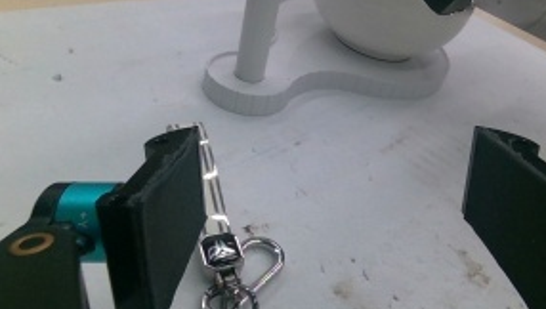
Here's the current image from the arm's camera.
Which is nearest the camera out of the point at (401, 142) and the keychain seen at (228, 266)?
The keychain seen at (228, 266)

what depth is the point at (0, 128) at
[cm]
21.7 centimeters

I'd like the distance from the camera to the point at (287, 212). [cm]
21.2 centimeters

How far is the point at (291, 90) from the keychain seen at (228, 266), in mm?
151 millimeters

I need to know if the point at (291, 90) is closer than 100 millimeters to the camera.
Nope

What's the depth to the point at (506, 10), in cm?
286.6 centimeters

